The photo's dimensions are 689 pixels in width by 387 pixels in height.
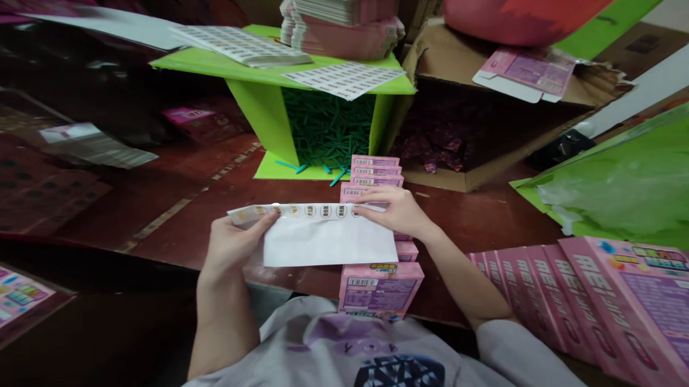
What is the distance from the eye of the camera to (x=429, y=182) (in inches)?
23.56

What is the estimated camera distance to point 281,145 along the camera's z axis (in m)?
0.574

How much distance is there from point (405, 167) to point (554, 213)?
0.579m

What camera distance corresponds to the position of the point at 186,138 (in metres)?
0.703

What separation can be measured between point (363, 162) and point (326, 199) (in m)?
0.199

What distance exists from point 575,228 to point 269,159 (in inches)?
43.48

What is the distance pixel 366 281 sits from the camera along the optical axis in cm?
28.3

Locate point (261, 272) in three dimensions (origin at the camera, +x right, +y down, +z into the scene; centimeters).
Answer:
(-18.6, 23.9, 43.5)

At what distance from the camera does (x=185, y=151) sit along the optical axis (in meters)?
0.681

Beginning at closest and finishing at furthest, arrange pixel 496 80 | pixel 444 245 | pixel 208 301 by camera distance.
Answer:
pixel 444 245 < pixel 208 301 < pixel 496 80

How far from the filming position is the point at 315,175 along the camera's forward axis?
61.6cm

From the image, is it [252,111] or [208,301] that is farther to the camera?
[252,111]

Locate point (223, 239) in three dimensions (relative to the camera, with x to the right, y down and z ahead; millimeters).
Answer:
(-153, 79, 253)

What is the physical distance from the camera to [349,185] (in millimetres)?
395

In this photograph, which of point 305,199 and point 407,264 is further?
point 305,199

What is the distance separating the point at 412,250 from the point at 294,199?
0.392m

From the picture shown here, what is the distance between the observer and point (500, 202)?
55.9cm

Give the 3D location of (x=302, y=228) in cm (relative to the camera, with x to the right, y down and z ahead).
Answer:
(-6.0, 6.8, 26.9)

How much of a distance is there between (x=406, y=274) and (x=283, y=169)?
0.543 metres

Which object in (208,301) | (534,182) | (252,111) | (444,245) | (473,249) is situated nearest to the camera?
(444,245)

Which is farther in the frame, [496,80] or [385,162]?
[385,162]

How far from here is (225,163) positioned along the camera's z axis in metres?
0.659

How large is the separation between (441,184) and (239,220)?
59.8 centimetres
